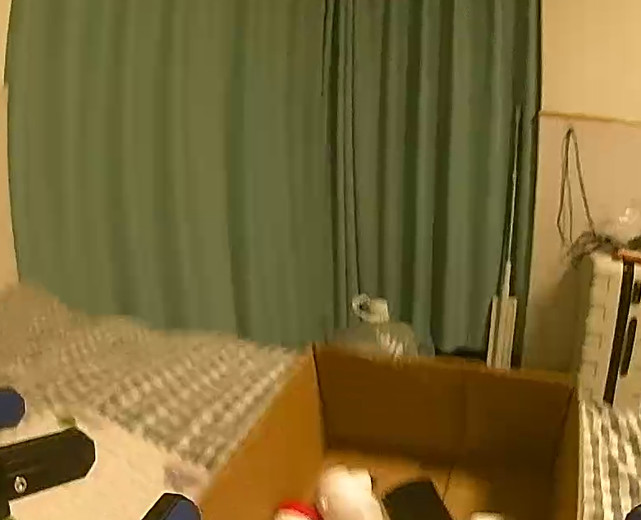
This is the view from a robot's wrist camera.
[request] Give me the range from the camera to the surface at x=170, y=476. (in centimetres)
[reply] About 42.4 cm from the camera.
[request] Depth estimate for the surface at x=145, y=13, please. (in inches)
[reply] Close to 50.2 in.
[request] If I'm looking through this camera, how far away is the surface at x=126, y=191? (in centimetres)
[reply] Maybe 131.7 cm.
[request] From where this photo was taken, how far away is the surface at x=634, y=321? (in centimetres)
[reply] It's roughly 145.4 cm from the lens.
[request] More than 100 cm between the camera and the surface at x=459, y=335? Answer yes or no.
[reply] yes
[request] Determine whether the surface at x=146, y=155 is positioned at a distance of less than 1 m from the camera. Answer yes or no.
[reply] no
